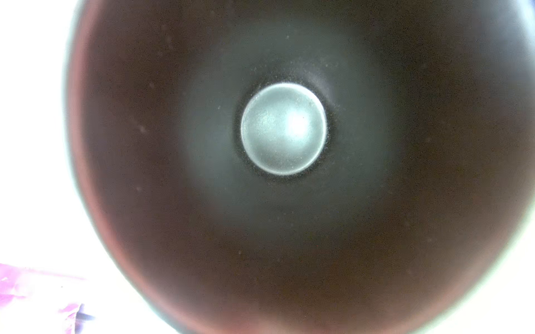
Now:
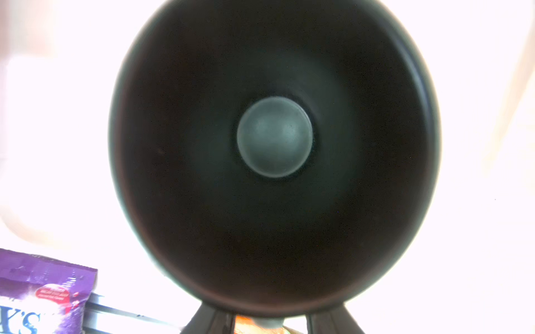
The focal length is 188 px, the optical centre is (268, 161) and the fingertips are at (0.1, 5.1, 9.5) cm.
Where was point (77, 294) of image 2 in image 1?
[66, 306]
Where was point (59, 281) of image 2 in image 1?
[46, 292]
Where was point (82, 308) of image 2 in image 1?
[73, 320]
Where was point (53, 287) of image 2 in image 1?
[40, 299]
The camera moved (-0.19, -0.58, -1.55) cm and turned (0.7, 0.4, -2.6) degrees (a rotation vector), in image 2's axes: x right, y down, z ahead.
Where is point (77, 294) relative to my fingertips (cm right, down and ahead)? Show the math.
Match in image 1: (66, 306)
Lens distortion: small
Corrected for the turn = (66, 306) rotated by (-0.7, -0.4, 2.6) degrees = (55, 301)
Disparity in x = 55 - 77 = -22 px
Pixels from centre = 55 - 268 = -213 px
Depth = (focal length * move right - pixels from centre * move ahead) / disparity = (188 * (-0.19) - (-213) * (-1.55)) / (-22) = (-35.72 - 330.15) / (-22) = -365.87 / (-22) = 16.6 cm
Right of the camera ≈ -17.0 cm
Down from the camera ≈ 11.0 cm
From the fingertips = (right, down, depth) - fingertips = (-17.0, 11.0, 16.6) - (0.1, 5.1, 9.5) = (-17.1, 5.9, 7.1) cm
Between the fingers? no
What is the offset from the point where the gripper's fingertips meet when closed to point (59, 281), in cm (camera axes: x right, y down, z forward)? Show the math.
Match in image 1: (46, 292)
Lens distortion: small
Corrected for the turn = (46, 292) rotated by (-0.7, -0.4, 2.6) degrees = (35, 286)
Disparity in x = 35 - 59 = -24 px
Pixels from centre = 35 - 268 = -233 px
Depth = (focal length * move right - pixels from centre * move ahead) / disparity = (188 * (-0.19) - (-233) * (-1.55)) / (-24) = (-35.72 - 361.15) / (-24) = -396.87 / (-24) = 16.5 cm
Right of the camera ≈ -18.4 cm
Down from the camera ≈ 9.9 cm
From the fingertips = (right, down, depth) - fingertips = (-18.4, 9.9, 16.5) - (0.1, 5.1, 9.5) = (-18.5, 4.8, 7.0) cm
Between the fingers? no
